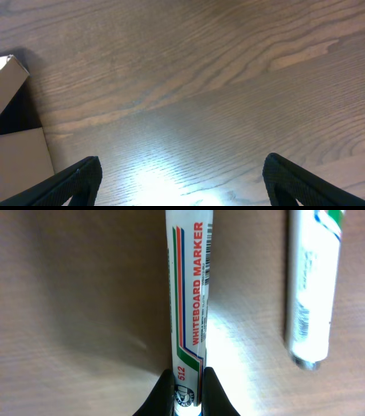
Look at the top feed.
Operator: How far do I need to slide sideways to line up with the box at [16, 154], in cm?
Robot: 24.5 cm to the left, roughly.
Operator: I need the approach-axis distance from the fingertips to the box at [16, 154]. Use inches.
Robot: 5.6 in forward.
